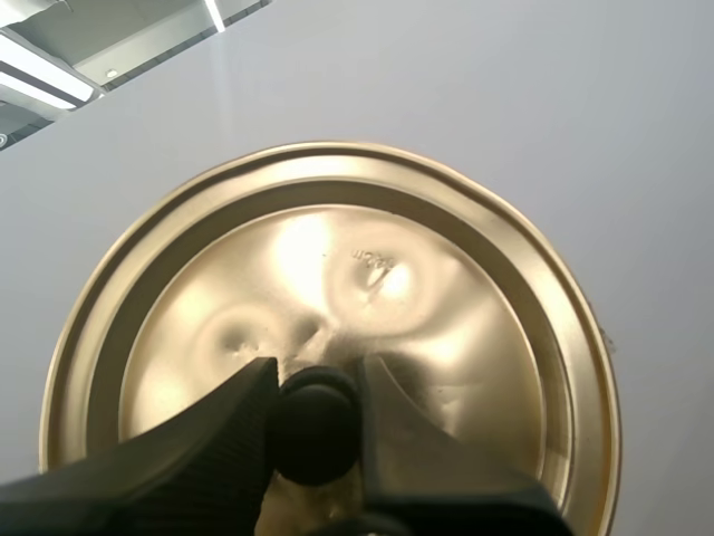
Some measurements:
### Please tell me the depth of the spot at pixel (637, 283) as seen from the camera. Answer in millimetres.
377 mm

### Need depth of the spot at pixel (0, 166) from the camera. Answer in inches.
14.0 in

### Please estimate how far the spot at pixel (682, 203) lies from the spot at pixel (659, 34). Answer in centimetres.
14.4 cm

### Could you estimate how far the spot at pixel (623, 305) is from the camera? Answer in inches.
14.9 in

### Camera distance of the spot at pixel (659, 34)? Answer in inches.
14.2 in

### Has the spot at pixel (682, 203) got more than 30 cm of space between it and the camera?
Yes

